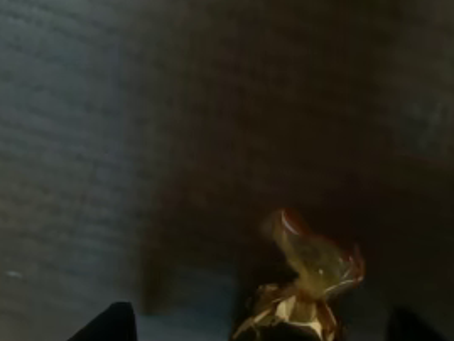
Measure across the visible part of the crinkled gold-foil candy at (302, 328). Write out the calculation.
Real span ≈ 1.7 cm
Edge pixels: (245, 318), (341, 336)
Span in the image = √((341 − 245)² + (336 − 318)²) = 98 px
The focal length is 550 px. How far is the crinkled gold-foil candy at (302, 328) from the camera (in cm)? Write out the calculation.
Distance from the camera = focal length × real span ÷ span in the image = 550 × 1.7 ÷ 98 = 9.5 cm
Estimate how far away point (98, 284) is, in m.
0.10
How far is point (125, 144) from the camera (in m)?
0.10
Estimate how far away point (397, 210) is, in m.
0.10
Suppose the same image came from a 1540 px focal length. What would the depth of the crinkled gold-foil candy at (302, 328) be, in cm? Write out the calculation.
Distance from the camera = focal length × real span ÷ span in the image = 1540 × 1.7 ÷ 98 = 26.7 cm
